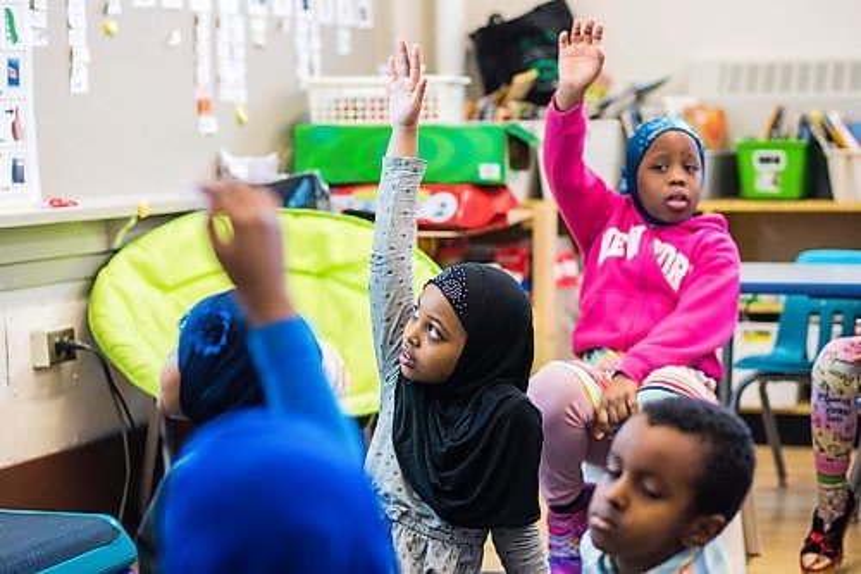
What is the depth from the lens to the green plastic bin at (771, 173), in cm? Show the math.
Edges: (737, 169), (807, 169)
Real span parallel to the image plane ≈ 22.3 cm
Span in the image = 807 − 737 = 70 px
Focal length ≈ 1400 px
Distance from the camera = focal length × real span / span in the image = 1400 × 22.3 / 70 = 446.0 cm
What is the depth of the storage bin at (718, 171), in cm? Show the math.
Edges: (721, 150), (721, 198)
Real span parallel to the image plane ≈ 15.9 cm
Span in the image = 198 − 150 = 48 px
Distance from the camera = focal length × real span / span in the image = 1400 × 15.9 / 48 = 463.8 cm
